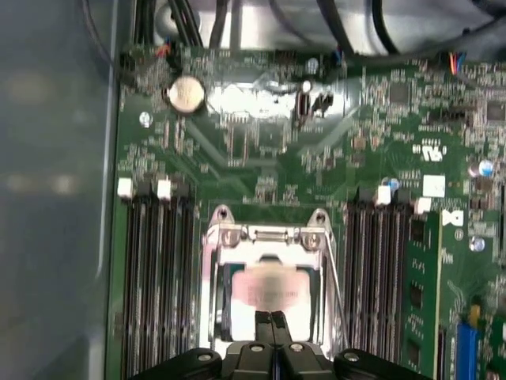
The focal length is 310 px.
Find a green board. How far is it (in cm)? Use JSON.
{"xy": [389, 128], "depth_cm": 18.1}
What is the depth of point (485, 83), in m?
0.182
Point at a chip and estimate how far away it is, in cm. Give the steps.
Location: (399, 90)
Edges: (399, 83), (399, 104)
Span in pixels = 104 - 83 = 21 px
Actual span ~ 1.2 cm
Distance from the camera = focal length * actual span / span in pixels = 310 * 1.2 / 21 = 17.7 cm
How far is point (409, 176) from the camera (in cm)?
18.1
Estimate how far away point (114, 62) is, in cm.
17.3
